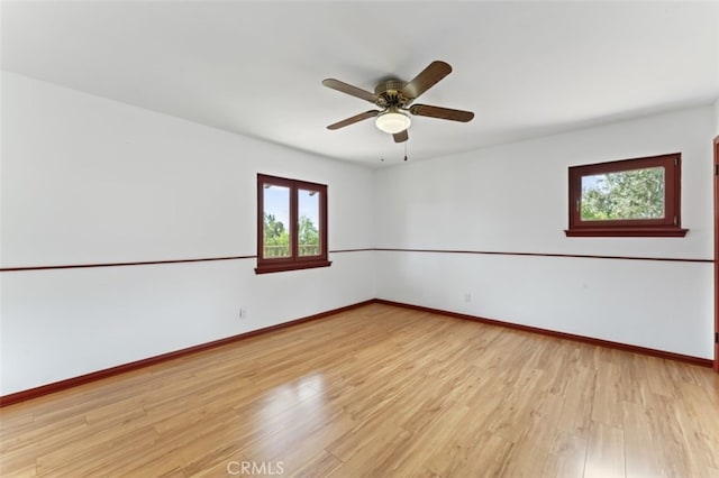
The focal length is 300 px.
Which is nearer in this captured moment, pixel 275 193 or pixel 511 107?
pixel 511 107

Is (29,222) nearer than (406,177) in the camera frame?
Yes

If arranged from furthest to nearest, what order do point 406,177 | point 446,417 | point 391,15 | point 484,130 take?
point 406,177 → point 484,130 → point 446,417 → point 391,15

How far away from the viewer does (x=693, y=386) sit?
94.4 inches

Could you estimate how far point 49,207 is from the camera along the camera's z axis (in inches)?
93.3

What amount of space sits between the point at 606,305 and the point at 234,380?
12.6ft

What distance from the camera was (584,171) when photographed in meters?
3.44

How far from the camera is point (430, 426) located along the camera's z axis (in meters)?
1.92

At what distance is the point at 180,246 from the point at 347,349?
2050 mm

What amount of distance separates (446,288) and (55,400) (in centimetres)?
429

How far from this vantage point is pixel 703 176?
2.81m

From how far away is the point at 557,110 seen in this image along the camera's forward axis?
2.88 metres

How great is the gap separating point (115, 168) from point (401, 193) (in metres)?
3.79

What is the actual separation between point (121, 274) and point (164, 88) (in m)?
1.67

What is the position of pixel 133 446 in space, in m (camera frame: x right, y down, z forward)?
(-1.33, 1.22, 1.76)

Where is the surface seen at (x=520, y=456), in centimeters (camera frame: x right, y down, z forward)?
(90, 121, 167)

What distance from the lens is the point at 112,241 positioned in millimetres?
2662

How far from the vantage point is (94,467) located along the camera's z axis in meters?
1.60

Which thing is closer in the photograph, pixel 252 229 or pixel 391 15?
pixel 391 15

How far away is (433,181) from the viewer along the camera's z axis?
4.71 meters

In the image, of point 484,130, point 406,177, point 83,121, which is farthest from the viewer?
point 406,177

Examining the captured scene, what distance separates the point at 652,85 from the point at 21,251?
5.07 m

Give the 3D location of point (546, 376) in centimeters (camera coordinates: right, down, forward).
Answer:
(162, 119, 259)
